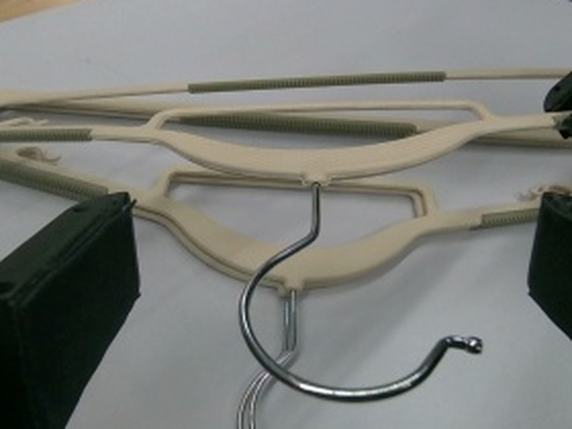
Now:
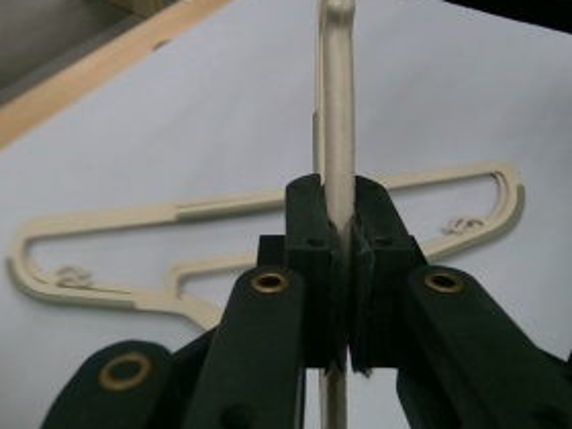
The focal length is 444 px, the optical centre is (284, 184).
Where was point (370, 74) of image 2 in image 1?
[433, 28]
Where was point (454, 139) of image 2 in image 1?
[533, 104]
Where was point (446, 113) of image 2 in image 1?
[522, 77]
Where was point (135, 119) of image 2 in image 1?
[152, 24]
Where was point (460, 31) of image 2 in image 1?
[538, 7]
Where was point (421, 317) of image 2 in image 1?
on the gripper
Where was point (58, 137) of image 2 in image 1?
[57, 27]
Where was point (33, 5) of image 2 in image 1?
out of view
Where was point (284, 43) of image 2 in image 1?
out of view
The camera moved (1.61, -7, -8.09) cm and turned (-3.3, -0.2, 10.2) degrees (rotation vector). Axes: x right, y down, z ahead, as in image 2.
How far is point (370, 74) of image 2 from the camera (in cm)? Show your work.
In image 1: (433, 28)
Lens distortion: small
Corrected for the turn = (433, 28) rotated by (3.3, 0.2, -10.2) degrees = (405, -26)
Disparity in y = -26 - 74 = -100 px
Pixels from centre = -26 - 184 = -210 px
Depth = (focal length * move down - pixels from centre * move ahead) / disparity = (444 * (-7) - (-210) * (-8.09)) / (-100) = (-3108 - 1698.9) / (-100) = -4806.9 / (-100) = 48.1 cm
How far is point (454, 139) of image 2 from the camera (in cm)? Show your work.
In image 1: (533, 104)
Lens distortion: small
Corrected for the turn = (533, 104) rotated by (3.3, 0.2, -10.2) degrees = (518, 33)
Disparity in y = 33 - 139 = -106 px
Pixels from centre = 33 - 184 = -151 px
Depth = (focal length * move down - pixels from centre * move ahead) / disparity = (444 * (-7) - (-151) * (-8.09)) / (-106) = (-3108 - 1221.59) / (-106) = -4329.59 / (-106) = 40.8 cm
